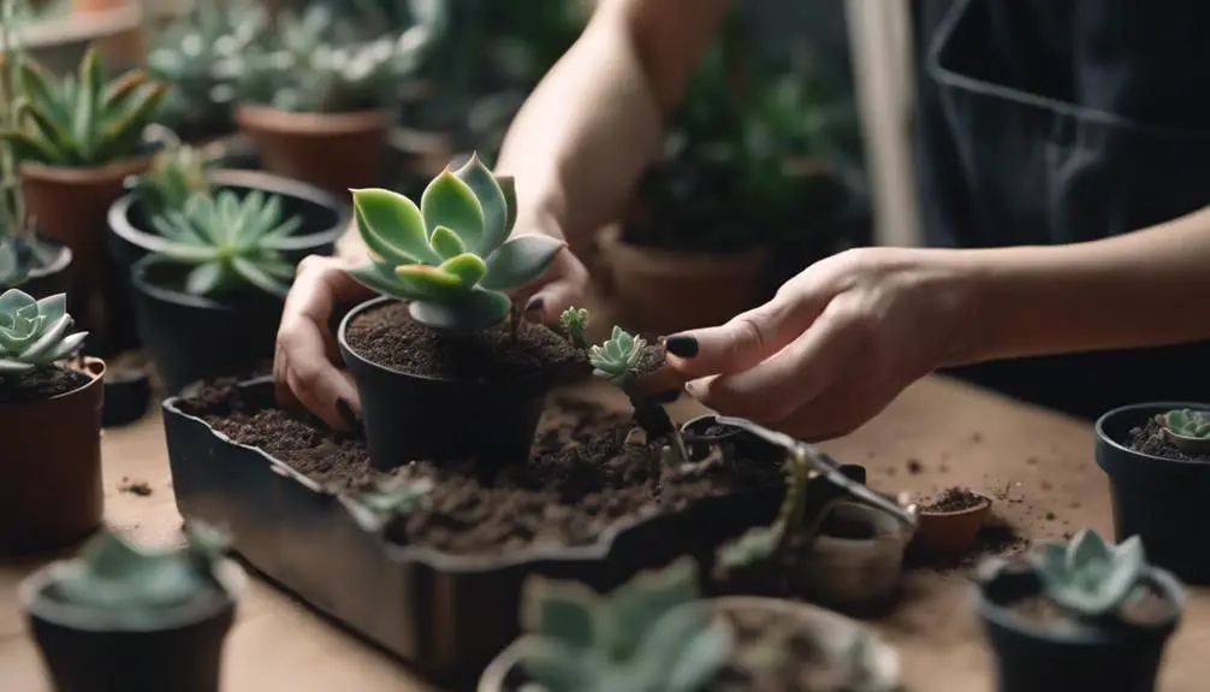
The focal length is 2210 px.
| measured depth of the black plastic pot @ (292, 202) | 4.6ft. |
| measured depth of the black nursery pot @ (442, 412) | 3.3ft. |
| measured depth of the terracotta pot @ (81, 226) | 4.5ft. |
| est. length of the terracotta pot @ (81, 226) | 0.4ft. |
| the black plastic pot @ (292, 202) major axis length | 0.5ft. |
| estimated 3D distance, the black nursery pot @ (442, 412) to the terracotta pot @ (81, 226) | 1.5ft. |
